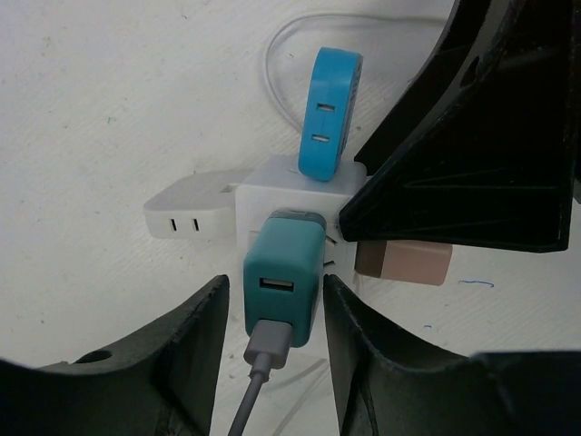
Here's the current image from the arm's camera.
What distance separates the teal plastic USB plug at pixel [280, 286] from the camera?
0.125 metres
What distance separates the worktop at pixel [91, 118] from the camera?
0.246 metres
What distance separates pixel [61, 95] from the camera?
0.245 metres
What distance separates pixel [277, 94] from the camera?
0.236 metres
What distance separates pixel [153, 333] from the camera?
0.087 metres
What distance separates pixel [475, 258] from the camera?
0.241 metres
